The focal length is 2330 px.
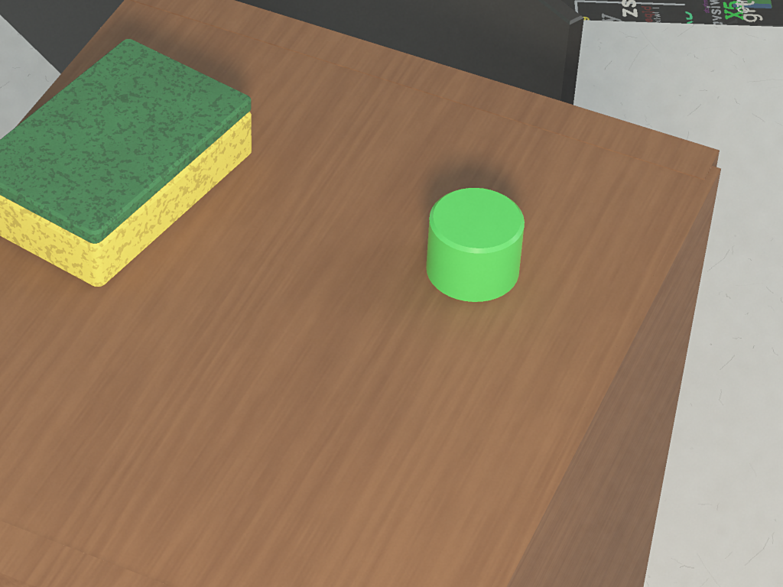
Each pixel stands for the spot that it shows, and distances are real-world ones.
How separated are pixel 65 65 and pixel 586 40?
0.43m

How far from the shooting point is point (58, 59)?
4.612 feet

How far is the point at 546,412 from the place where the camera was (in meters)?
0.75

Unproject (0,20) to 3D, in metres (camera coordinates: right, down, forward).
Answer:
(-0.279, -0.195, 1.662)

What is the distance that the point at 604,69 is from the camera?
164.8 centimetres

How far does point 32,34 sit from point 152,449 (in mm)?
731

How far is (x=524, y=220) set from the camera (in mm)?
817

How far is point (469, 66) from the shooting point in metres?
1.03

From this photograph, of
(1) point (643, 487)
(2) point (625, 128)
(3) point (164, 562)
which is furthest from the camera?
(1) point (643, 487)

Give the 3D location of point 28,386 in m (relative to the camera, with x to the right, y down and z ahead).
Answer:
(-0.117, 0.030, 0.753)

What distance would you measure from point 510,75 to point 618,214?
204 mm

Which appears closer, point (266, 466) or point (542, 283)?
point (266, 466)

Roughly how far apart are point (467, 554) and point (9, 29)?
1.02 m

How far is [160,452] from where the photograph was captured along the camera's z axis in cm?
73.5

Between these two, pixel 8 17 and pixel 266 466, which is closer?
pixel 266 466

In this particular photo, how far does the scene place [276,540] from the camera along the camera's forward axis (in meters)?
0.71

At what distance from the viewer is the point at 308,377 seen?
760mm

